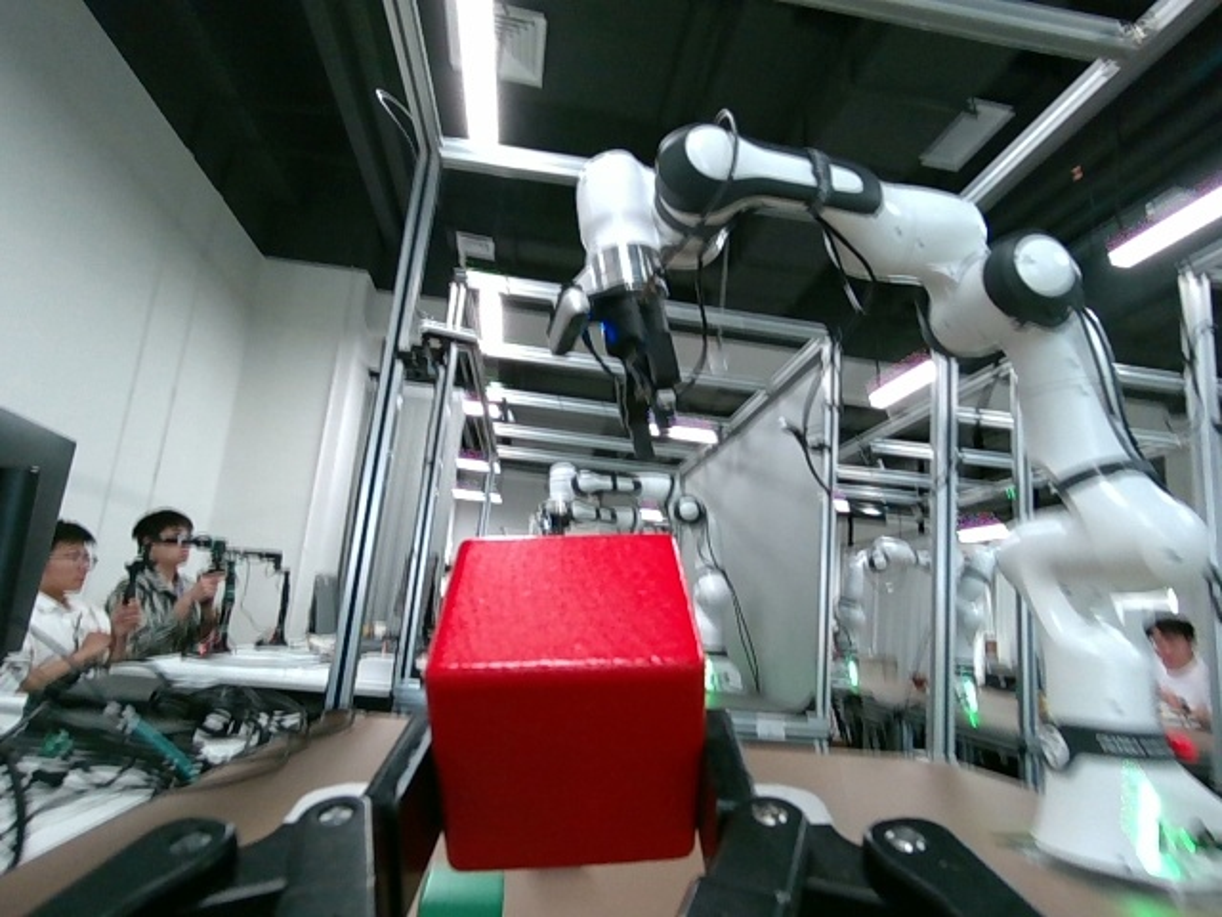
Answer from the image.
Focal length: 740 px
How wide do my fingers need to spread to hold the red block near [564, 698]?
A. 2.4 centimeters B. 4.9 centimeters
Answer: B.
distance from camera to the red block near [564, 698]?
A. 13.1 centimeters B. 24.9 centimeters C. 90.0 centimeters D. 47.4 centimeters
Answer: A.
